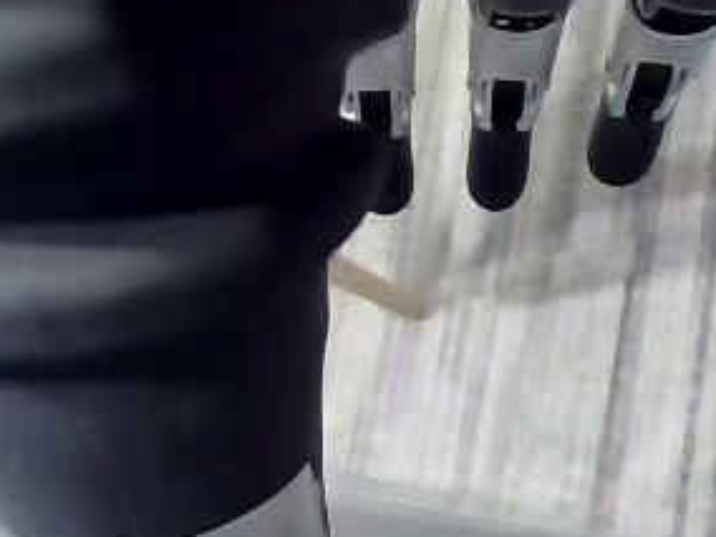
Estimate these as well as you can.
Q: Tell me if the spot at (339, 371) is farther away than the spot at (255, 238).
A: Yes.
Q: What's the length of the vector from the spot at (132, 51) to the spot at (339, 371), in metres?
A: 0.729
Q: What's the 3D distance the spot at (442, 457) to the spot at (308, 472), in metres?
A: 0.552
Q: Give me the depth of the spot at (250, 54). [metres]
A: 0.050
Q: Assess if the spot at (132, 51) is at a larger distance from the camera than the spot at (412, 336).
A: No.
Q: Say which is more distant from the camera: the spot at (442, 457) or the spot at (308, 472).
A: spot at (442, 457)
